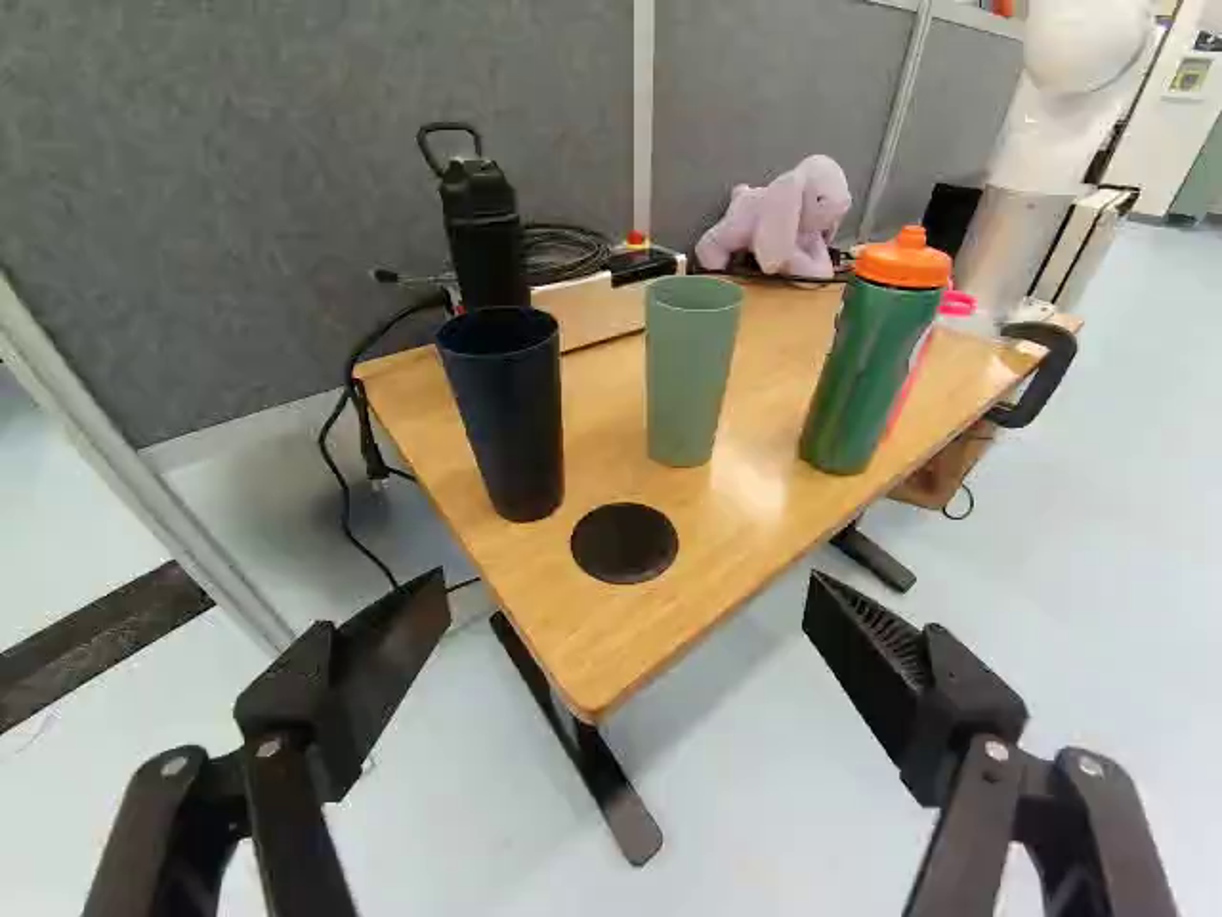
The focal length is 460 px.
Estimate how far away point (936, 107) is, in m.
1.27
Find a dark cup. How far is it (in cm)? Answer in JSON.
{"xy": [493, 358], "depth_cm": 29.4}
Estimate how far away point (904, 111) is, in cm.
116.5
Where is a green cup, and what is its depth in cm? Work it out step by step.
Pixel: (676, 383)
Opposite edges: (680, 466), (696, 275)
Size in the image = sqrt((696 - 680)^2 + (466 - 275)^2) = 192 px
True size: about 17.9 cm
Depth = focal length * true size / size in the image = 460 * 17.9 / 192 = 42.9 cm
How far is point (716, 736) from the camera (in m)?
0.89
